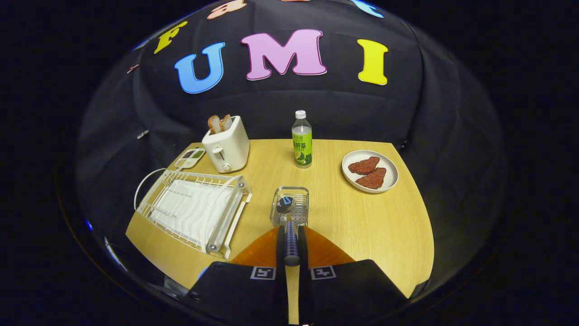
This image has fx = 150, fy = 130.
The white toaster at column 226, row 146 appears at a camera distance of 17.2 inches.
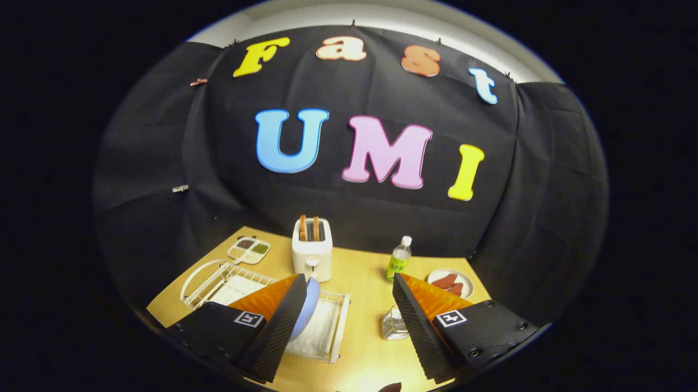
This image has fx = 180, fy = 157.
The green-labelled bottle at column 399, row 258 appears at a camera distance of 19.7 inches.
